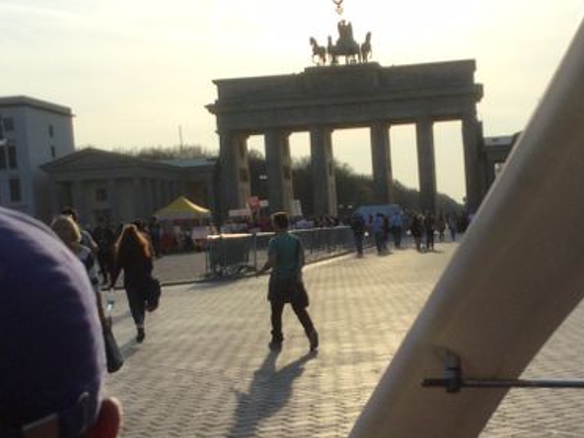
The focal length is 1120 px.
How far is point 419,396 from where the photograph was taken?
95.7 inches

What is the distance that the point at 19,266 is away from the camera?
1053 millimetres

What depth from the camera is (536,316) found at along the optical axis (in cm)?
230

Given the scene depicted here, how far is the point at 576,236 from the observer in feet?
7.05

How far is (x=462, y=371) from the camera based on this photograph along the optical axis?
235cm

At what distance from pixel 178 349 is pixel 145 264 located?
243 cm

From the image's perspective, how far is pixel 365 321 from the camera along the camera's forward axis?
59.5ft

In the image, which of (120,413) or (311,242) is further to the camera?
(311,242)

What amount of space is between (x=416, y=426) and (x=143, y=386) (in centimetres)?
993

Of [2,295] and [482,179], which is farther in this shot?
[482,179]

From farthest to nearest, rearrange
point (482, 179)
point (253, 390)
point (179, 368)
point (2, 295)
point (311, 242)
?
point (482, 179) > point (311, 242) > point (179, 368) > point (253, 390) > point (2, 295)

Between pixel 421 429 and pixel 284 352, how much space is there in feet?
40.1

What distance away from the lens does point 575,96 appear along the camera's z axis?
2018mm

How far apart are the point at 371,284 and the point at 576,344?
14.8 meters

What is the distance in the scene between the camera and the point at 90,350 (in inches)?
43.5

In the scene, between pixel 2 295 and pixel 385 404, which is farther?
pixel 385 404

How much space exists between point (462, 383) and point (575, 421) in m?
6.89

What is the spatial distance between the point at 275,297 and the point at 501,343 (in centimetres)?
1298

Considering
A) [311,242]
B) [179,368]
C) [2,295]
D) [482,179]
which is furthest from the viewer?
[482,179]

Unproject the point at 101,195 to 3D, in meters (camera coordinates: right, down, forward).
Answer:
(-12.13, -1.44, 72.81)

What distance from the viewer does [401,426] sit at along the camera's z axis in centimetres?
248

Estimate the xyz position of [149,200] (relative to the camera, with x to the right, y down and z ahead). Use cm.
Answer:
(-965, -122, 7759)

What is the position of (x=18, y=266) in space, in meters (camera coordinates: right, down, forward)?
(-0.25, 0.04, 1.05)
